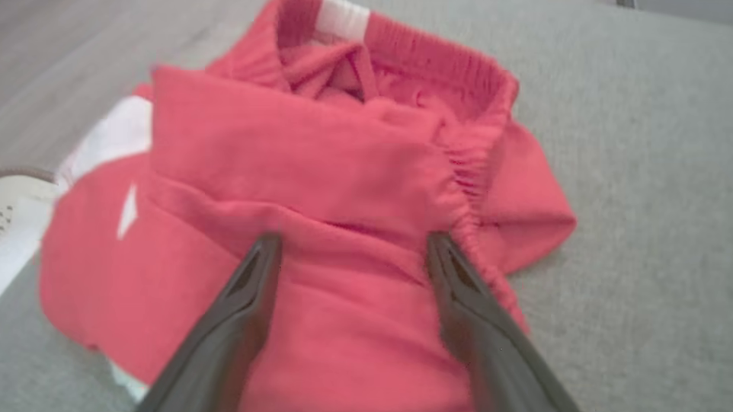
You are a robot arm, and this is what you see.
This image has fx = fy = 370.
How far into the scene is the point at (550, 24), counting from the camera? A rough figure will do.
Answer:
0.27 meters
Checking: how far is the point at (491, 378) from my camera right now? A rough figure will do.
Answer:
0.07 meters
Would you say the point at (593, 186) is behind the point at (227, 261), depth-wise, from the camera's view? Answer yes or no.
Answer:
yes
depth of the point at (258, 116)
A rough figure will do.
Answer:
0.11 meters
